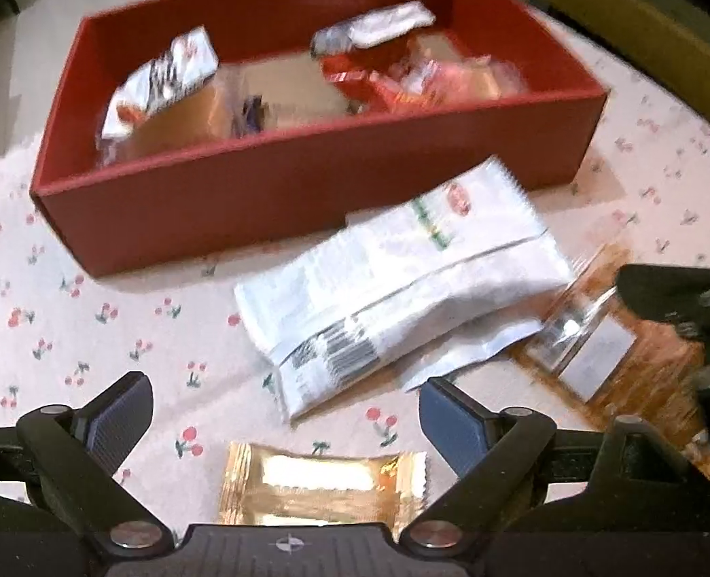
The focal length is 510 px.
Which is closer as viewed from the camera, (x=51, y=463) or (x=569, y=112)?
(x=51, y=463)

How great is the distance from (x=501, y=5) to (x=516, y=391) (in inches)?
9.82

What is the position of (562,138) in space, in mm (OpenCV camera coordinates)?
(113, -78, 249)

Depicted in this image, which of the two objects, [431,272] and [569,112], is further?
[569,112]

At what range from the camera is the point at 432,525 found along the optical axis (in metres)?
0.064

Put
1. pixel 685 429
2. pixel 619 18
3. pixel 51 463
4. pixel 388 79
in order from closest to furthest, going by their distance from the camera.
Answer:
1. pixel 51 463
2. pixel 685 429
3. pixel 388 79
4. pixel 619 18

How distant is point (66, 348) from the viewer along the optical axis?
227 millimetres

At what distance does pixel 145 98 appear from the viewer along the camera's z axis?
0.230 m

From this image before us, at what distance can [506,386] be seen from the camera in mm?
221

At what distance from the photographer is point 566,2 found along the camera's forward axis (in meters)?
0.437

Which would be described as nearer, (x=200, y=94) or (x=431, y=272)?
(x=431, y=272)

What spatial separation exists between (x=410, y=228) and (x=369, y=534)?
0.174m

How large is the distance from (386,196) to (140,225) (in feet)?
0.402

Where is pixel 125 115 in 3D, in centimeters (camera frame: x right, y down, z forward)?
(-11.4, -8.7, 22.6)

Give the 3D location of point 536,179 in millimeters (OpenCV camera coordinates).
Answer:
(105, -61, 274)

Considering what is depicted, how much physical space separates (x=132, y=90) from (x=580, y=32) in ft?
1.599

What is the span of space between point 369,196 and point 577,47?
28.2 centimetres

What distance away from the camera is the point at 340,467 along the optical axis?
0.201m

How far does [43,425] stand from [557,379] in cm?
20.3

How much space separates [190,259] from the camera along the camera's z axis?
10.12 inches

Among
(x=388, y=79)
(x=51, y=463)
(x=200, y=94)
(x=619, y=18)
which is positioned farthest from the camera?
(x=619, y=18)

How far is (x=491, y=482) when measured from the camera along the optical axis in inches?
3.03

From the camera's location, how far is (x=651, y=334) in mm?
200
